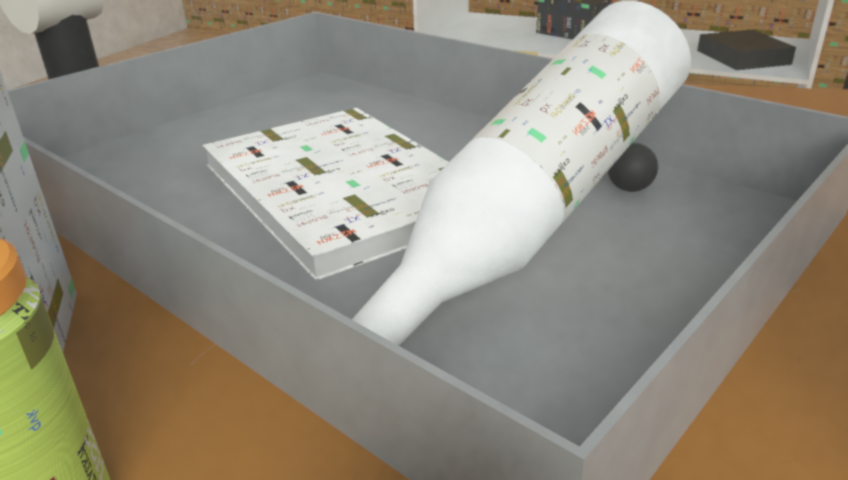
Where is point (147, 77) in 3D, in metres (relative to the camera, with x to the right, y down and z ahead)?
(-0.279, -0.164, 0.707)

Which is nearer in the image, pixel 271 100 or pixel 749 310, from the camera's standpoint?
pixel 749 310

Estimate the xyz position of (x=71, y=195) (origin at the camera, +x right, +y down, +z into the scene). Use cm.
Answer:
(-24.6, -3.1, 49.0)

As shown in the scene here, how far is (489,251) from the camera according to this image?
39.0 cm

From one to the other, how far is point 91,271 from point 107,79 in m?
0.262

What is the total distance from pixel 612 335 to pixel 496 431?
16.7 centimetres

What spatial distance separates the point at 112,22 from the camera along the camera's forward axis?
368.4 centimetres

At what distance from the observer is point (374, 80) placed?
0.820 meters

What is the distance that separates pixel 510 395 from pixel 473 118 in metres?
0.408

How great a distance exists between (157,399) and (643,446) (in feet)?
0.832

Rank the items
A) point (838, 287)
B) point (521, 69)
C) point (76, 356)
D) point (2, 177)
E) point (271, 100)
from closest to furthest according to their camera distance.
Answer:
1. point (2, 177)
2. point (76, 356)
3. point (838, 287)
4. point (521, 69)
5. point (271, 100)

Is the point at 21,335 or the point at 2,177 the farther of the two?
the point at 2,177

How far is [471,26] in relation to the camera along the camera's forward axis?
1.503 m

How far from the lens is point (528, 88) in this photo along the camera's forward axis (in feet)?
1.444

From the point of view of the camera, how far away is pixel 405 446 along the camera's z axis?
32.2 cm

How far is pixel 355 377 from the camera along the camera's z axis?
1.073 ft

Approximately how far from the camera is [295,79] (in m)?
0.850
